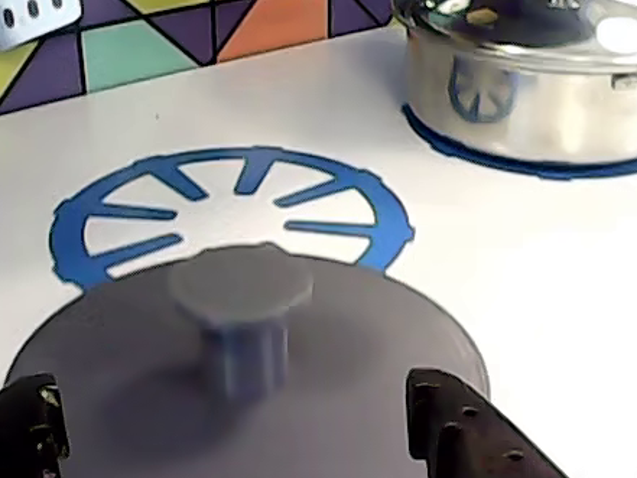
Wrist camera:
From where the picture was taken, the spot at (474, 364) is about 19.6 centimeters away.
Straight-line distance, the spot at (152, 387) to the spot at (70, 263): 6.5 centimeters.
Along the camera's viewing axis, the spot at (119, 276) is 23.1 centimeters out.
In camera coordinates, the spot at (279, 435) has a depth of 17.5 centimeters.
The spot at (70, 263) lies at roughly 24.0 centimeters from the camera.
